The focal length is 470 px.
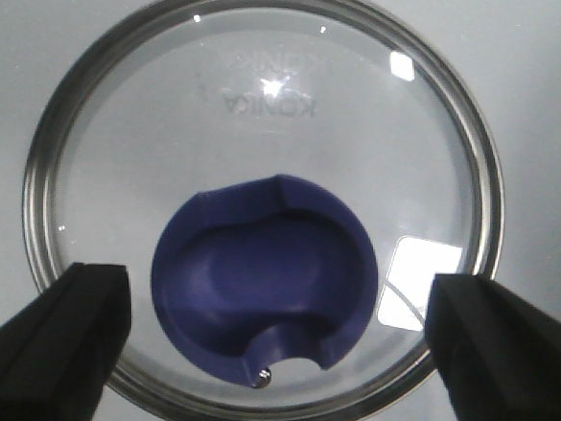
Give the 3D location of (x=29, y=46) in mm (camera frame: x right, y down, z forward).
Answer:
(-91, -59, 169)

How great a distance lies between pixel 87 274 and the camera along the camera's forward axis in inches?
3.93

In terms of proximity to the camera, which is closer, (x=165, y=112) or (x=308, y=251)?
(x=308, y=251)

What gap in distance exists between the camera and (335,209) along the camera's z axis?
12.1cm

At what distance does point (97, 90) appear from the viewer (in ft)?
0.565

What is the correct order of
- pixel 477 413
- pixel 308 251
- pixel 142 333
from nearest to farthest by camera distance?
1. pixel 477 413
2. pixel 308 251
3. pixel 142 333

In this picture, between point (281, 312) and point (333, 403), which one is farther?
point (333, 403)

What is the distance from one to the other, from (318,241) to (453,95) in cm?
8.6

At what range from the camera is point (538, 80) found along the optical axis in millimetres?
174

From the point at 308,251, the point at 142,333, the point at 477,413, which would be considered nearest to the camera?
the point at 477,413

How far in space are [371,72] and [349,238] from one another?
0.252 feet

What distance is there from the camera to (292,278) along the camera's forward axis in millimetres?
132

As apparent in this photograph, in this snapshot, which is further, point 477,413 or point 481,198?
point 481,198

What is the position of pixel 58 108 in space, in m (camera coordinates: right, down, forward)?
(-0.081, -0.037, 0.170)

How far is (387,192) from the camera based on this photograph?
18.3 centimetres

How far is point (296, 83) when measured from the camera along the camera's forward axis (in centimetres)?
17.3

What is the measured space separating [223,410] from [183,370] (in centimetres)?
2.3

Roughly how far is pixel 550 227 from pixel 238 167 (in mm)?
125

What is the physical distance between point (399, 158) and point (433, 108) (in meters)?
0.022

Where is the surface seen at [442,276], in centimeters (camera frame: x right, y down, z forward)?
(3.5, 1.4, 10.4)

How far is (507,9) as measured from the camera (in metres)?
0.169

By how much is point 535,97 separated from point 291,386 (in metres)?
0.149

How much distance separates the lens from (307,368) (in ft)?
0.655
